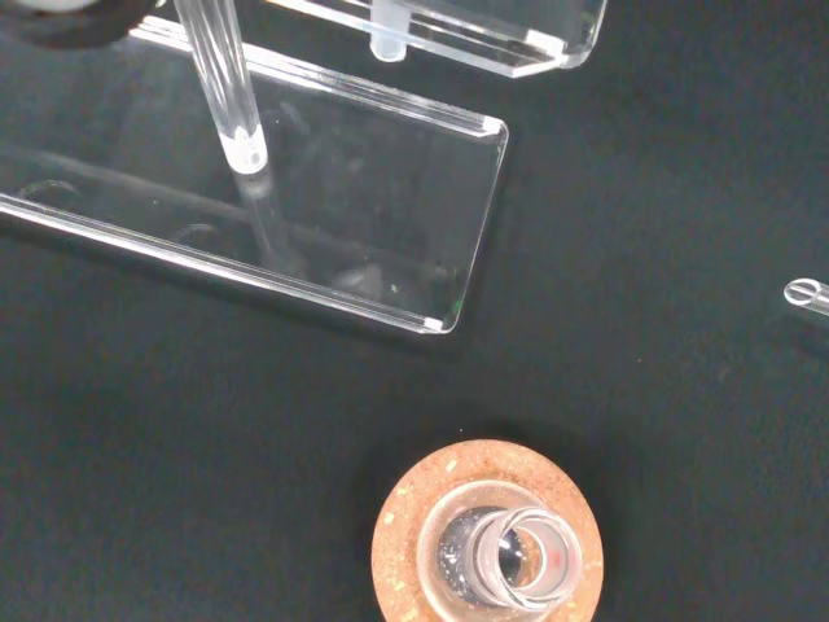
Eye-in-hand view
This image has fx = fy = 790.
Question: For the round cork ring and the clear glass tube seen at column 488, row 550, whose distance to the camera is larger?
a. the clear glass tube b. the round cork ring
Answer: b. the round cork ring

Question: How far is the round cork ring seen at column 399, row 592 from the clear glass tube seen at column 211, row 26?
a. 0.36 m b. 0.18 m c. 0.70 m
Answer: b. 0.18 m

